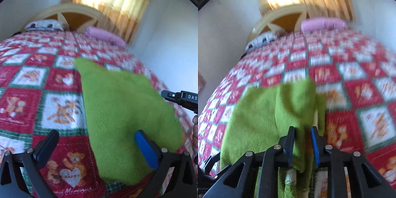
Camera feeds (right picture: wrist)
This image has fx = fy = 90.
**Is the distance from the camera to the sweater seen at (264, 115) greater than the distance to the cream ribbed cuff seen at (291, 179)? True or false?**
True.

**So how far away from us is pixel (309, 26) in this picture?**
800 millimeters.

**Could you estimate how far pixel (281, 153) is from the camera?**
70 millimeters.

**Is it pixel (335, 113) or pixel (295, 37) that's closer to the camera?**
Pixel (335, 113).

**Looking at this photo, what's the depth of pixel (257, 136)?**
156 millimeters.

